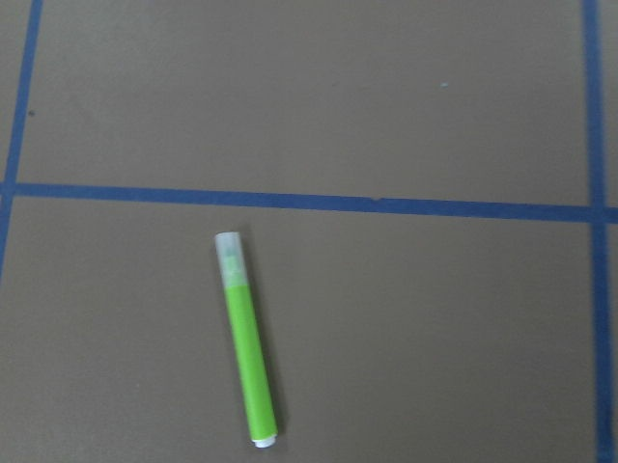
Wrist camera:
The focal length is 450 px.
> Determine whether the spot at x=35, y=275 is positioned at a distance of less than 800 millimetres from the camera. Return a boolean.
True
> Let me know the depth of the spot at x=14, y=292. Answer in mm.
Around 325 millimetres.
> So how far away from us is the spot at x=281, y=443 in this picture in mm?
Around 283 millimetres.
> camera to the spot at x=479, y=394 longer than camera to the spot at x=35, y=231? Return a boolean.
False
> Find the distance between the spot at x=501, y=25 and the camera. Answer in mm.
Around 297 millimetres.
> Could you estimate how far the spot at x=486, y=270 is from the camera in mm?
Around 278 millimetres.
